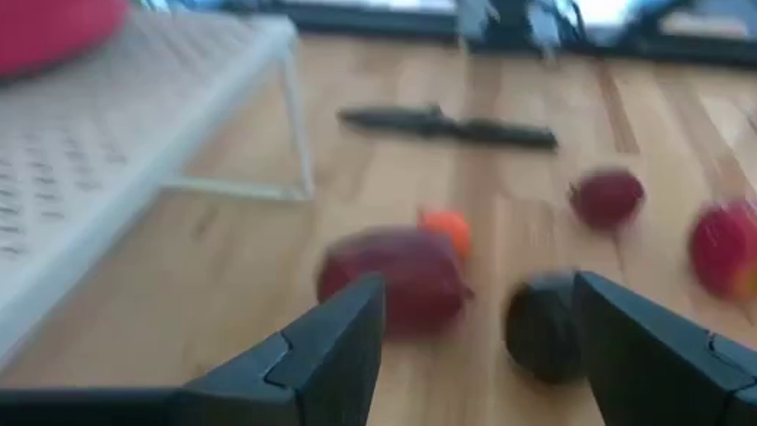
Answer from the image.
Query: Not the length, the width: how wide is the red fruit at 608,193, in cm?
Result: 4.8 cm
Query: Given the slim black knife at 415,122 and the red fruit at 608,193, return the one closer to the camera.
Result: The red fruit
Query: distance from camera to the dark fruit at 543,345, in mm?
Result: 239 mm
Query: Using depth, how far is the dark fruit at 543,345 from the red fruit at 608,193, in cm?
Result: 13.8 cm
